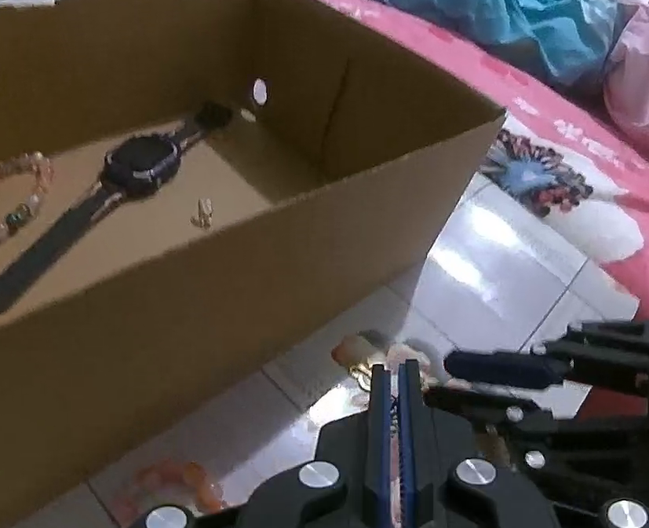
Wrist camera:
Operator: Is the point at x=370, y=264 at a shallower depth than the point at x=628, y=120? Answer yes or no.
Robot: yes
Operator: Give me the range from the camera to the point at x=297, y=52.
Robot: 0.311 metres
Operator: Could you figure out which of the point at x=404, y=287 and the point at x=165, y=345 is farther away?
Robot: the point at x=404, y=287
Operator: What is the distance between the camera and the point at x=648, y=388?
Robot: 0.174 metres
